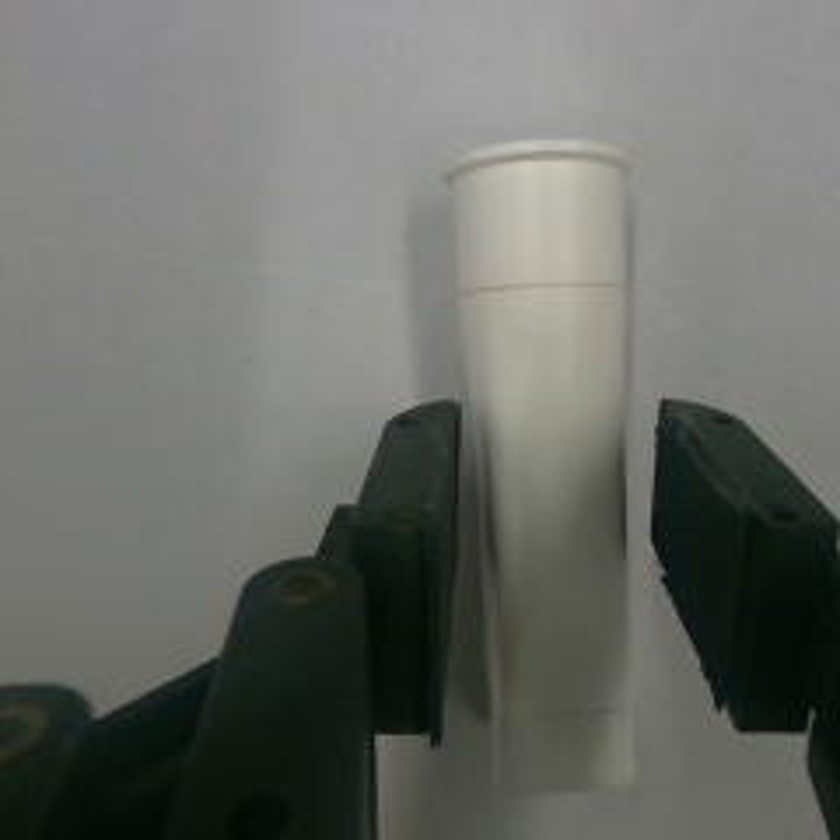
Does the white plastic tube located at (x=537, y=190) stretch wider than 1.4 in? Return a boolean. False
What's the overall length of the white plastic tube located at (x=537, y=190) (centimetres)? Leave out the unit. 8.2
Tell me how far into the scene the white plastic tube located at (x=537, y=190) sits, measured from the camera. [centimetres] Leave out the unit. 10.1
